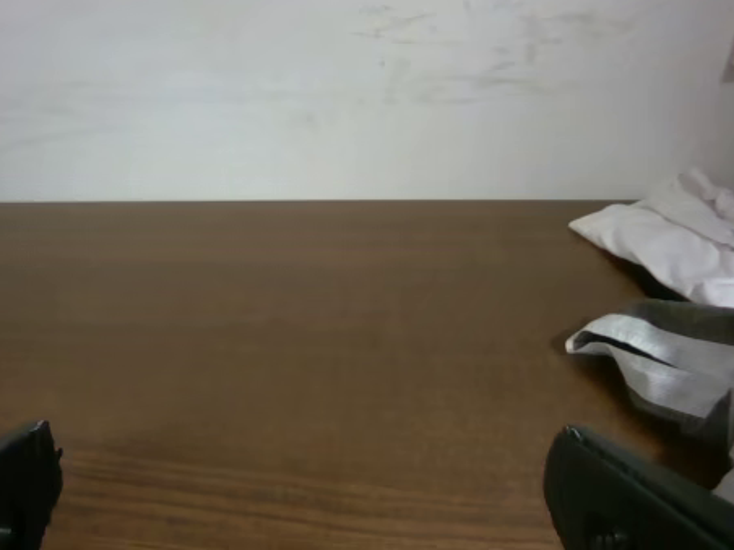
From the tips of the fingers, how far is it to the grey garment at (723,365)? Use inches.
That's about 11.7 inches.
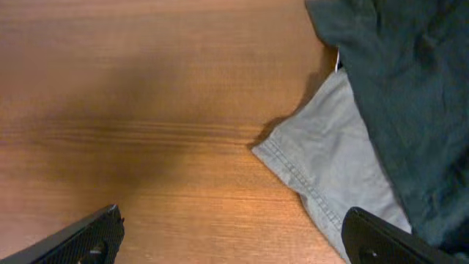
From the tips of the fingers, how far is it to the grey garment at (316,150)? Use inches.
That's about 9.3 inches.
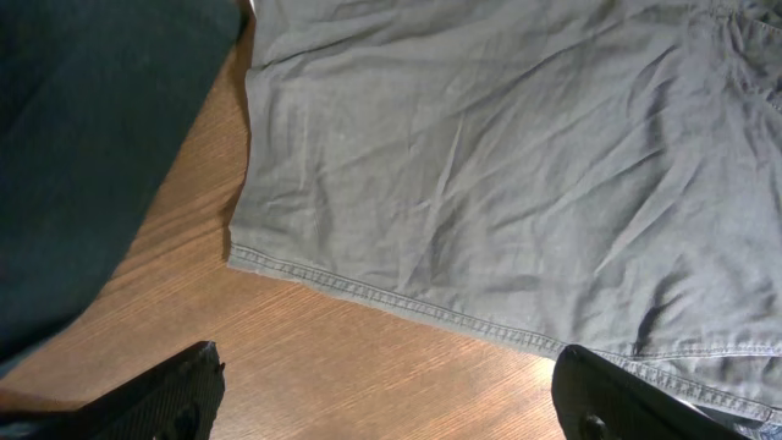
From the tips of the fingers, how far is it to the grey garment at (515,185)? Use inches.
That's about 9.1 inches.
